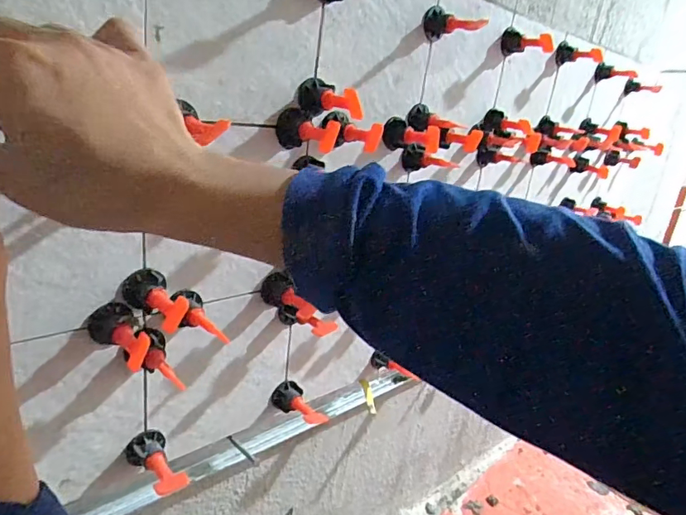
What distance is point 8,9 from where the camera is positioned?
27.3cm

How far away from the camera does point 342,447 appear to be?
2.240ft

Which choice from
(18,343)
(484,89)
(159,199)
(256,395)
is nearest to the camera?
(159,199)

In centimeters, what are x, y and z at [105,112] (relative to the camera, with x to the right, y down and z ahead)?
(-10.1, -6.2, 21.1)

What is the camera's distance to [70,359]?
363 millimetres

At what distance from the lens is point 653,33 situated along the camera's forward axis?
0.959 metres

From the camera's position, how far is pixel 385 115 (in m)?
0.503

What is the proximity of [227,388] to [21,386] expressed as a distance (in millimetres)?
174

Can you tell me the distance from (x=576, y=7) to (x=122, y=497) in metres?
0.863

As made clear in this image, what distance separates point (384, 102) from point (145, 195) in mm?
333

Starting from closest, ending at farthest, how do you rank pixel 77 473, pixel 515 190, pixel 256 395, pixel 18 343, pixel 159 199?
pixel 159 199
pixel 18 343
pixel 77 473
pixel 256 395
pixel 515 190

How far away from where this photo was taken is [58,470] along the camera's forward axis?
0.382 m

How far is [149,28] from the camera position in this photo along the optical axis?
33.1 cm

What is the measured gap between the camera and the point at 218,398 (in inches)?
18.41

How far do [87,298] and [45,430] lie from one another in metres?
0.102

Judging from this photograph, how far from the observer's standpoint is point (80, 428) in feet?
1.250

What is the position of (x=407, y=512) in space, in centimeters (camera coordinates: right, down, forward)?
(11.1, 44.0, 85.9)

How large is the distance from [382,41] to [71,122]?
34.6 centimetres

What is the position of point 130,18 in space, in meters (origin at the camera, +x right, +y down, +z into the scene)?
(-0.136, -0.152, 0.318)

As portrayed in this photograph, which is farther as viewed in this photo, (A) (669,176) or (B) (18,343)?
(A) (669,176)

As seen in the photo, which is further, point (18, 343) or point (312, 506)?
point (312, 506)

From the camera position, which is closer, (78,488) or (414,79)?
(78,488)

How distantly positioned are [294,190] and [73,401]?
0.890 feet
